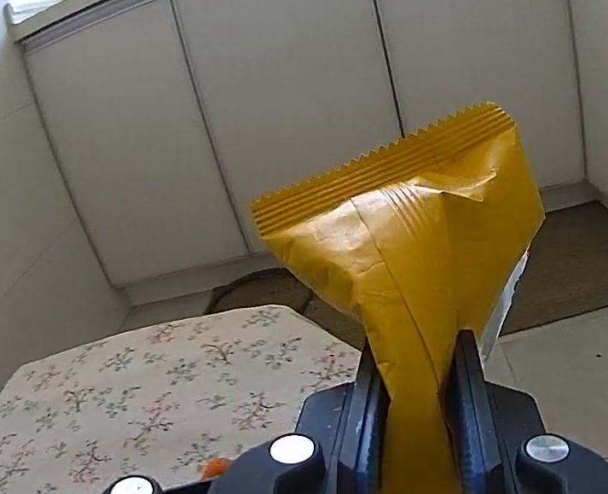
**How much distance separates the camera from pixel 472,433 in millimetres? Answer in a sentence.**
Measured from the camera, pixel 472,433 is 78 mm away.

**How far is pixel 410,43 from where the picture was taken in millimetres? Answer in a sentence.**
Pixel 410,43 appears at a camera distance of 980 mm.

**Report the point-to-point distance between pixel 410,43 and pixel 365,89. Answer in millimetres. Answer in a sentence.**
Pixel 410,43 and pixel 365,89 are 131 mm apart.

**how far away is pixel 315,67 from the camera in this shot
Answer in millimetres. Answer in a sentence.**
Pixel 315,67 appears at a camera distance of 1020 mm.

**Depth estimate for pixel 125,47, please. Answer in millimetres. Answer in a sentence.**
The estimated depth of pixel 125,47 from the camera is 1025 mm.

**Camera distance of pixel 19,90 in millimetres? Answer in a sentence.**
The distance from the camera to pixel 19,90 is 1036 mm.

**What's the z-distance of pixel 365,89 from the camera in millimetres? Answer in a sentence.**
Pixel 365,89 lies at roughly 1032 mm from the camera.

